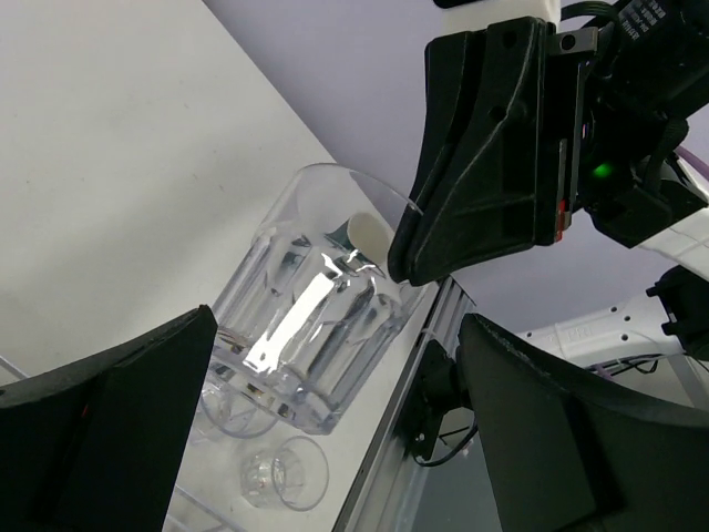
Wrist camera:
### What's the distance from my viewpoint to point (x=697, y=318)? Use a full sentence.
The depth of point (x=697, y=318) is 439 millimeters.

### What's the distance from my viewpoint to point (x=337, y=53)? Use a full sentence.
The depth of point (x=337, y=53) is 739 millimeters.

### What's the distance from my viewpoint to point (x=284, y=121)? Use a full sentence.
The depth of point (x=284, y=121) is 738 millimeters.

